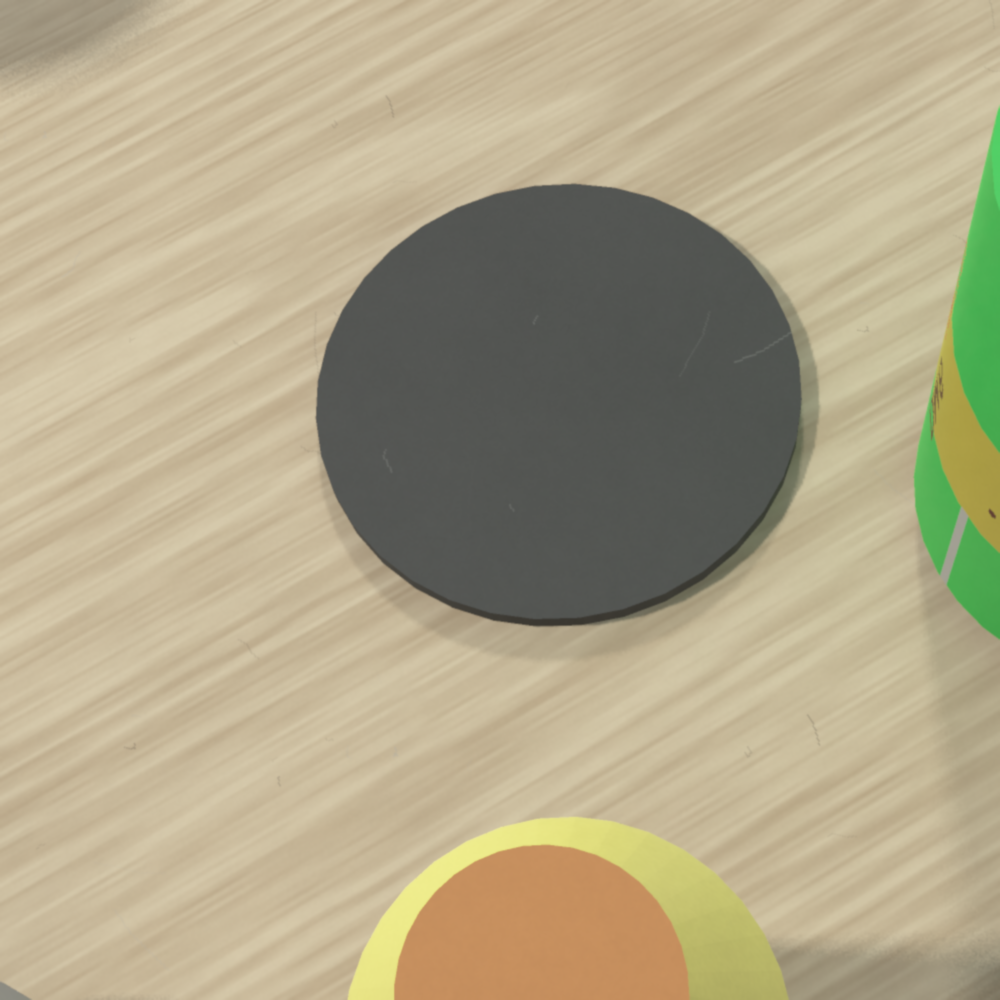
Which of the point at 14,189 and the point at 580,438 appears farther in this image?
the point at 14,189

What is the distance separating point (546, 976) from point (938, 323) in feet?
0.629

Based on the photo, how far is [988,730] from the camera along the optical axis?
31.3cm

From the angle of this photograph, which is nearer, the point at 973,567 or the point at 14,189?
the point at 973,567

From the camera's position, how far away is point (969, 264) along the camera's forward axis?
0.841 feet

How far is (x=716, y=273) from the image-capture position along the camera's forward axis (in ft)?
1.146

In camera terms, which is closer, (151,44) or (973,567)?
(973,567)

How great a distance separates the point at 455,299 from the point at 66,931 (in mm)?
134

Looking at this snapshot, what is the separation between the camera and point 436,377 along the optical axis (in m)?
0.347

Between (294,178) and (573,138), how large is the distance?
0.184ft

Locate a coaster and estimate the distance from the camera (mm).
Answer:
(559, 404), 342 mm

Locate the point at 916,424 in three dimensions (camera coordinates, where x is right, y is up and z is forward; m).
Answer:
(0.075, 0.014, 0.337)

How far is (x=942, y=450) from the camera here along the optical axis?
0.960 ft

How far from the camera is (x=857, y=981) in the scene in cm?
29.9

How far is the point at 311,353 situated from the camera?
35.6 centimetres

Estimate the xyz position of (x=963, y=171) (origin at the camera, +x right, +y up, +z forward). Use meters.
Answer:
(0.089, 0.063, 0.357)

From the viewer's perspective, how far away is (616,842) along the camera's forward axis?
22.4 cm

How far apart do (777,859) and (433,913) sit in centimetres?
12.8
